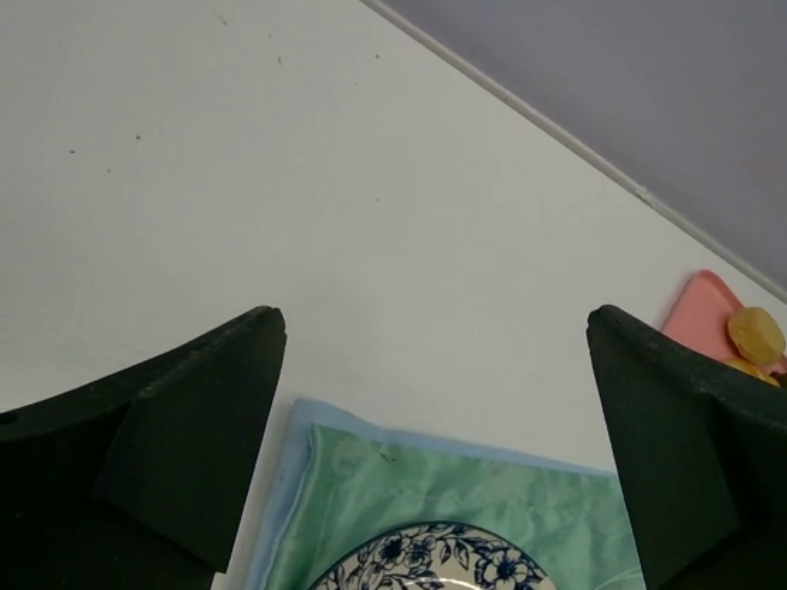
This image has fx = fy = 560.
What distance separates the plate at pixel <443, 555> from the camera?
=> 32.5 centimeters.
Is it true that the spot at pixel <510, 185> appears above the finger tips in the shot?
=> Yes.
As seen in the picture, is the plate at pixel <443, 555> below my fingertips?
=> Yes.
